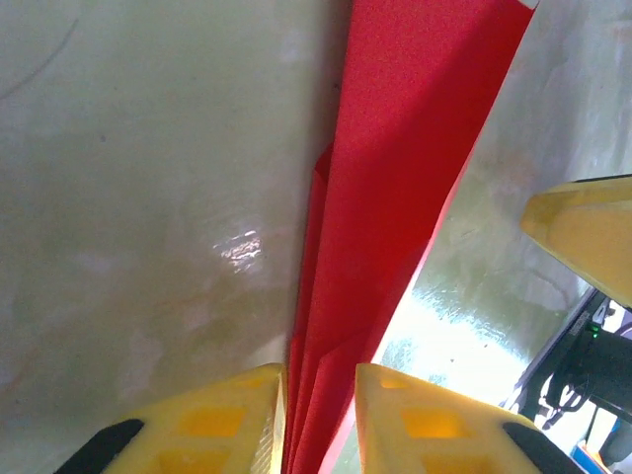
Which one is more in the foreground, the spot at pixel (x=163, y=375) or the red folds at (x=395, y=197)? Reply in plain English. Should be the spot at pixel (x=163, y=375).
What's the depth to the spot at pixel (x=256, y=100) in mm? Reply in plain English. It's 79 mm away.
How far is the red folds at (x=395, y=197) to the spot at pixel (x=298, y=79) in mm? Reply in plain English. 46 mm
